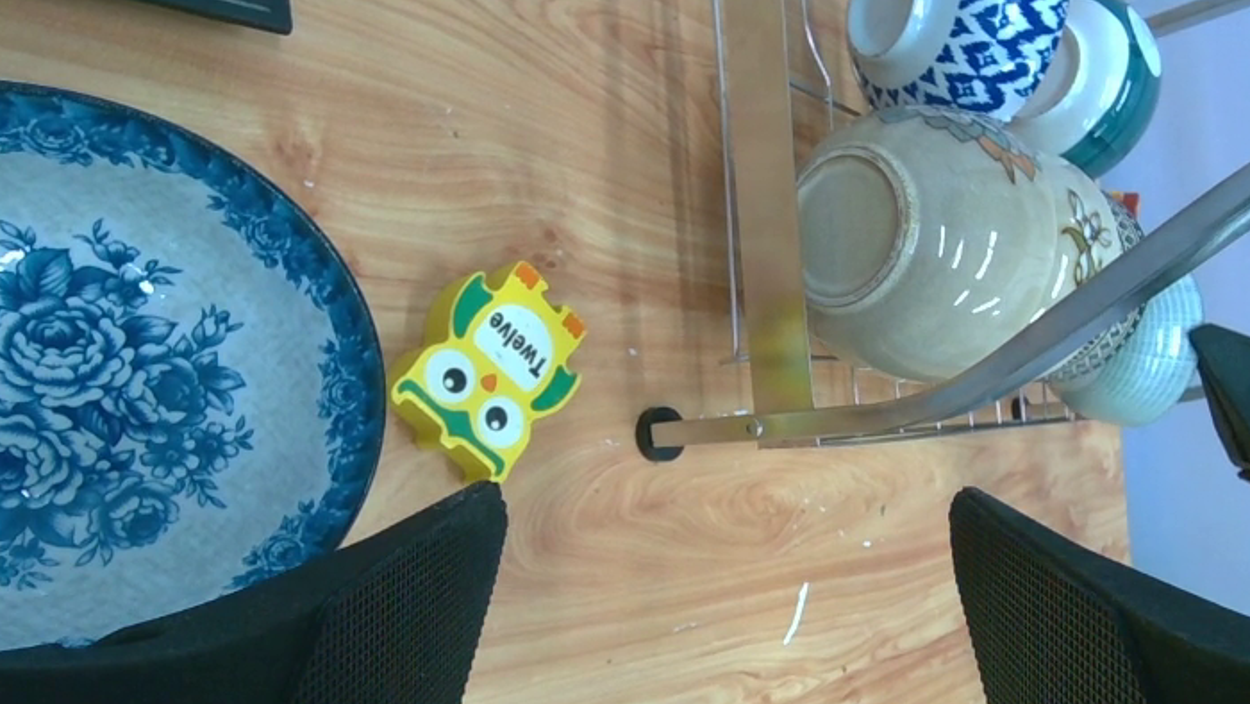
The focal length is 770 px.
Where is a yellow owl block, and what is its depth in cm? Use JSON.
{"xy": [483, 381], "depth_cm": 25.2}
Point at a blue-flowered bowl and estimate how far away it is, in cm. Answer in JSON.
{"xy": [956, 24], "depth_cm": 33.1}
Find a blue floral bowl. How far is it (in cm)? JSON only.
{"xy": [168, 354], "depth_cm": 19.3}
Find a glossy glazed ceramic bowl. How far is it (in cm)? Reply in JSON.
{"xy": [1083, 118], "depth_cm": 41.6}
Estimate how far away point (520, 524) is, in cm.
27.8
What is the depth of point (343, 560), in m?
0.10
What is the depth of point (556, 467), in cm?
29.1
